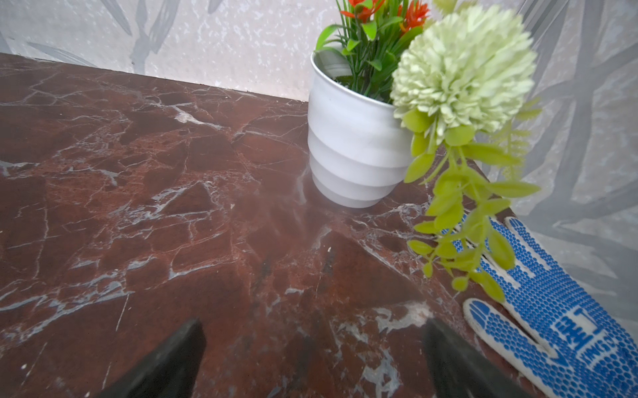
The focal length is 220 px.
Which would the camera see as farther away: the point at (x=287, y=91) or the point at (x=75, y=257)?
point at (x=287, y=91)
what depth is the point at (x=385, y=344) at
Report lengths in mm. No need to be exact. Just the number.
162
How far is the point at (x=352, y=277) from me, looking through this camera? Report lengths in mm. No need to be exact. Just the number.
191
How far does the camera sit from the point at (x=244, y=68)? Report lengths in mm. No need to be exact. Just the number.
390
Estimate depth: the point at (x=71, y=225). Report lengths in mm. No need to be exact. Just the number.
182
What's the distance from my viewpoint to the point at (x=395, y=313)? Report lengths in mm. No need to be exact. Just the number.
178
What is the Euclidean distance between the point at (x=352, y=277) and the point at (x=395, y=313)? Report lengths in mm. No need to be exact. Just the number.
41
